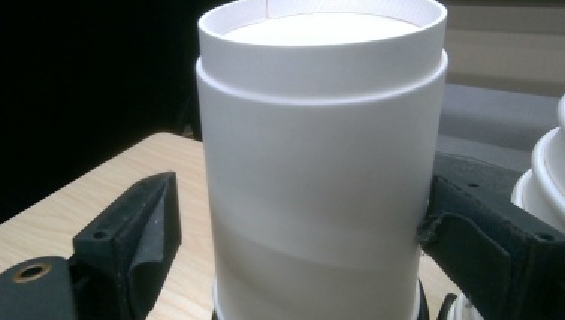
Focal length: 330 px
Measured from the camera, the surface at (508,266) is 3 in away.
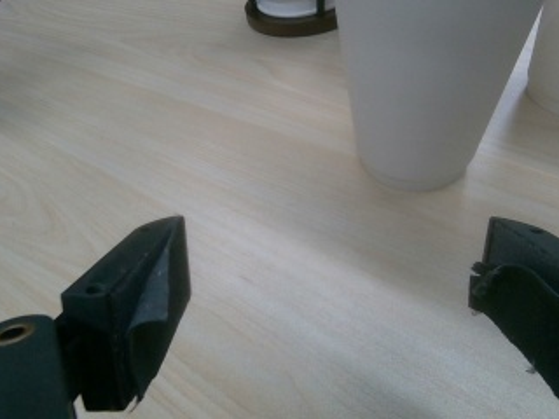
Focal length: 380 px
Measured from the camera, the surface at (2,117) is 12 in away.
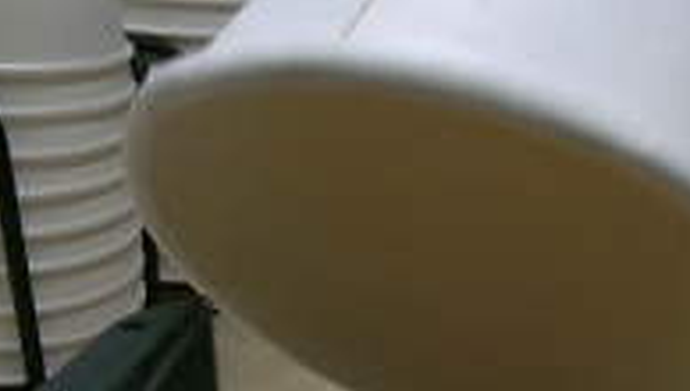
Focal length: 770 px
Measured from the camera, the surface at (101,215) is 11 in away.
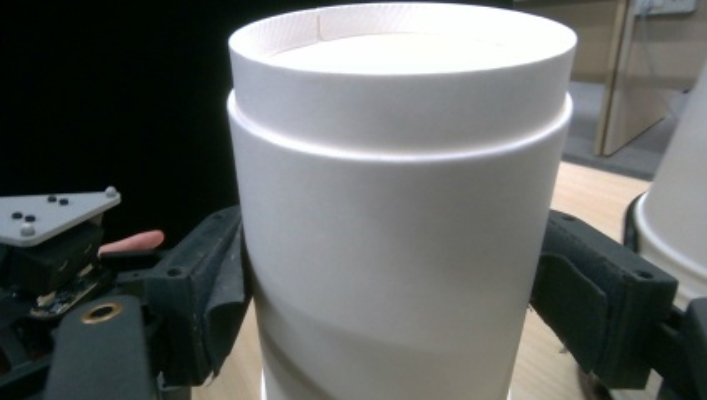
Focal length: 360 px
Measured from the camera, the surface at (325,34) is 3 in away.
